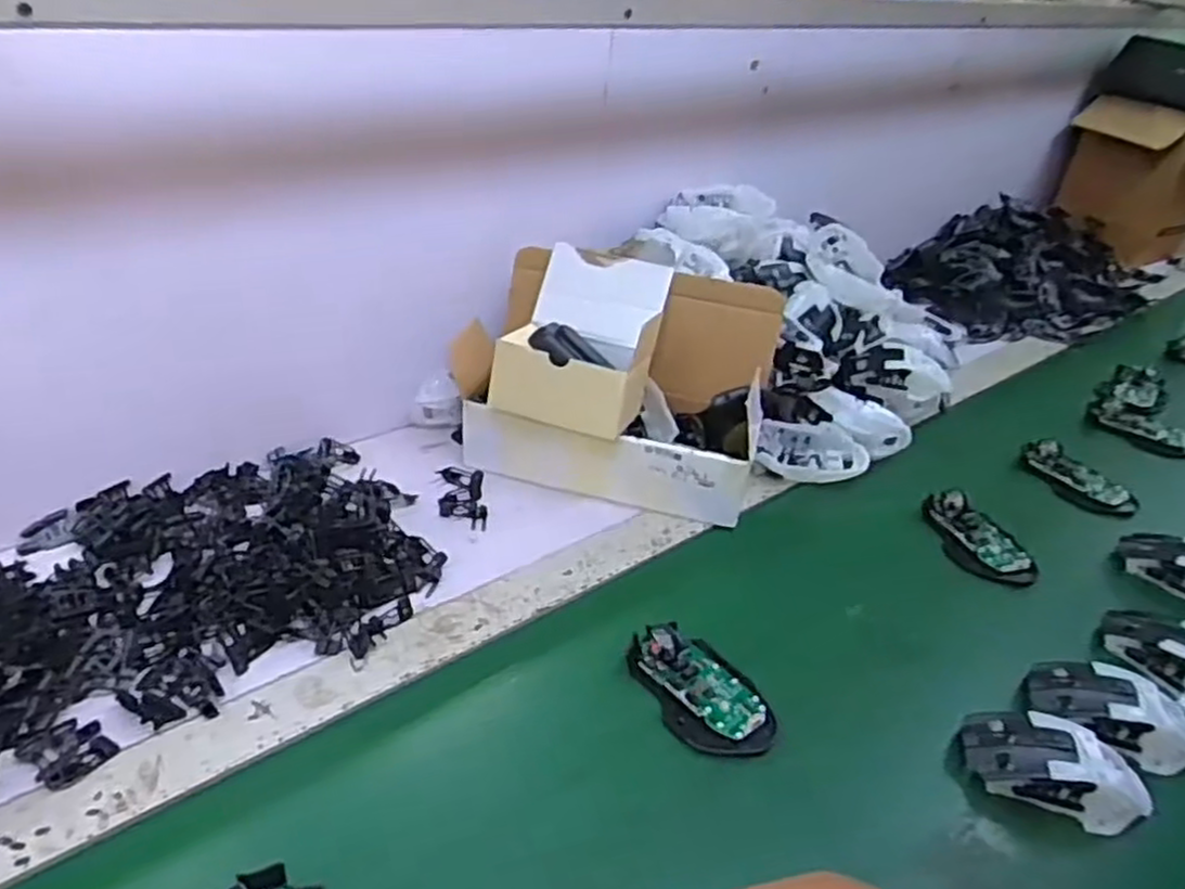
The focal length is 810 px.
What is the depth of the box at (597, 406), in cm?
75.6
